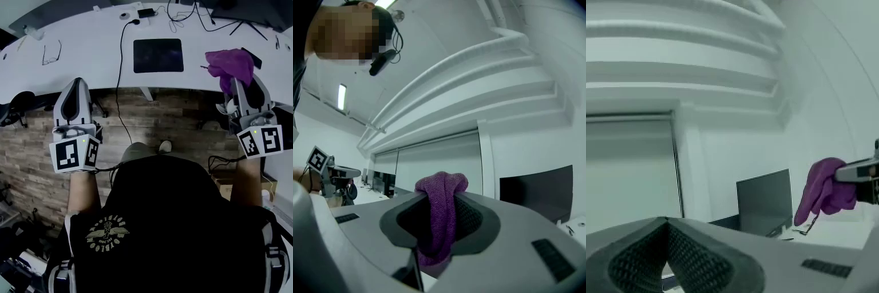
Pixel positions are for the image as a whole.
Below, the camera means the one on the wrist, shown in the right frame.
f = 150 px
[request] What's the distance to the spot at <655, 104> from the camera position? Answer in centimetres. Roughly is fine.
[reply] 93
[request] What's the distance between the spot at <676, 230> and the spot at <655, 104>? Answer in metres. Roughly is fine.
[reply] 1.03
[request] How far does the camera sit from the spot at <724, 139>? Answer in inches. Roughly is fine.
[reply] 44
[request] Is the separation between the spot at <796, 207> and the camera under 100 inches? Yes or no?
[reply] yes
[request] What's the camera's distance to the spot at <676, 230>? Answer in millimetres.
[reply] 89
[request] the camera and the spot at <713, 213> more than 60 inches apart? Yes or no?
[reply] no
